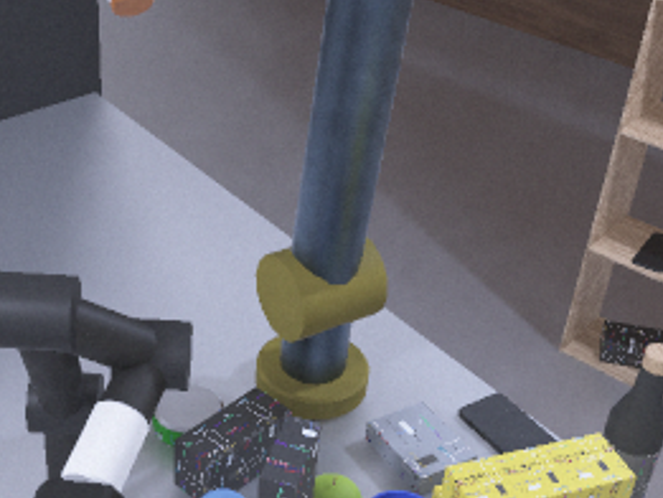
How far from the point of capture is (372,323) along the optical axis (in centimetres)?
160.3

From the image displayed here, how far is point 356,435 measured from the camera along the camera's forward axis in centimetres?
142.1

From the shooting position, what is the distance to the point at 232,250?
67.65 inches

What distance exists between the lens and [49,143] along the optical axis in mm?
1930

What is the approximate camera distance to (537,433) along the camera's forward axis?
1443 millimetres

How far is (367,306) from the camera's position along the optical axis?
1386 millimetres

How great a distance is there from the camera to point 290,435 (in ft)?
3.751

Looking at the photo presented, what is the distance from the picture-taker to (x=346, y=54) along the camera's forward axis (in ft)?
3.837

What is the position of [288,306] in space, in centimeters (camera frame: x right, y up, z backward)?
(-5.0, -6.6, -135.9)

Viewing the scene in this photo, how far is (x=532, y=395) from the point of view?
287.0 cm

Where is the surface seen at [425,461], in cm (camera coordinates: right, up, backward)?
(10.6, -24.3, -135.7)
